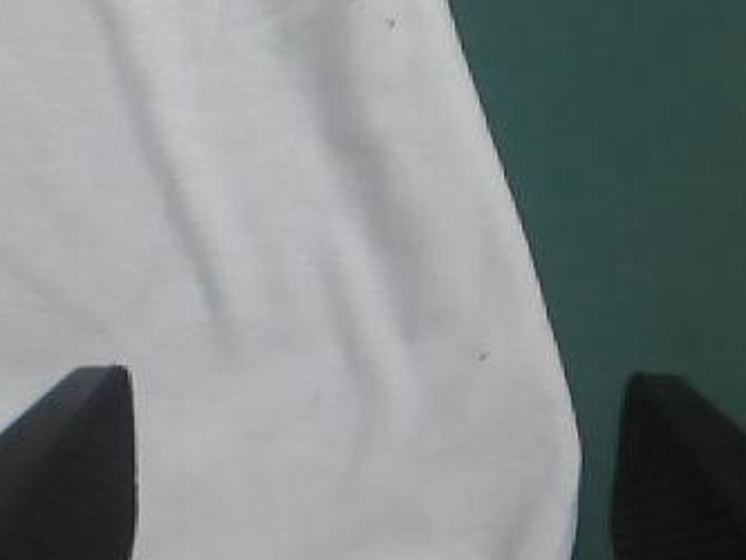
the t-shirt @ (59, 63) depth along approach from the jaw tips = 26.0 centimeters
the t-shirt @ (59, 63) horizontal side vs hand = left
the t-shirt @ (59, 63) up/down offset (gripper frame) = down by 3.0 centimeters
